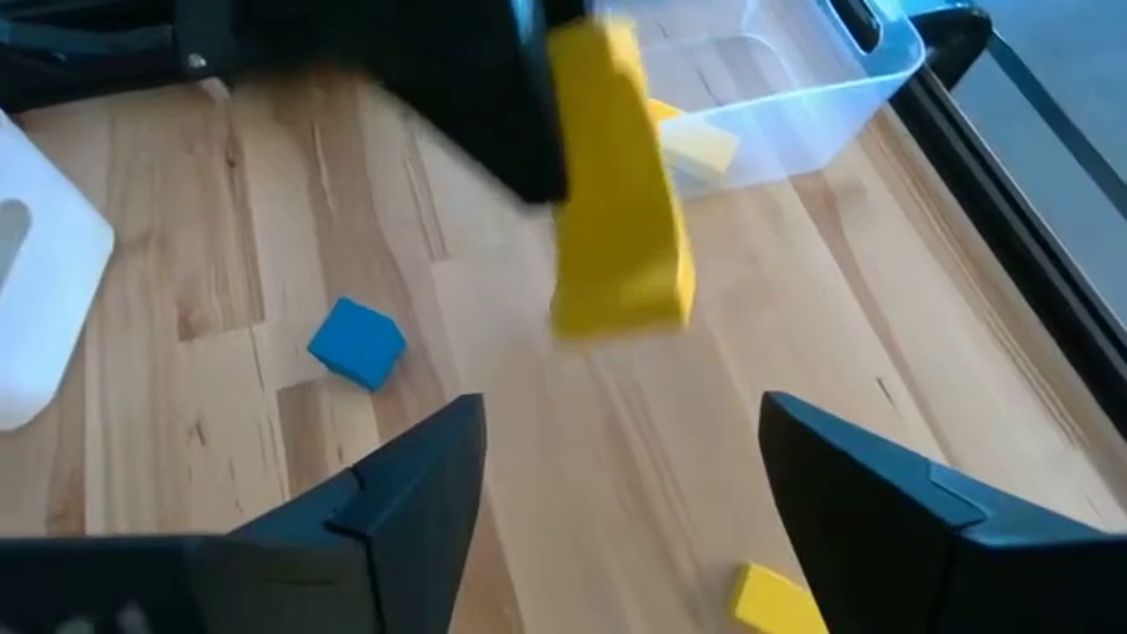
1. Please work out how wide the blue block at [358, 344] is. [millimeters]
38 mm
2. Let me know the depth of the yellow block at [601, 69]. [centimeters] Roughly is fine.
13 cm
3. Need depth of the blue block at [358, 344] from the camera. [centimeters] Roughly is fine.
27 cm
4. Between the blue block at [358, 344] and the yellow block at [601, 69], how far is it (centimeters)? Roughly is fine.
19 cm
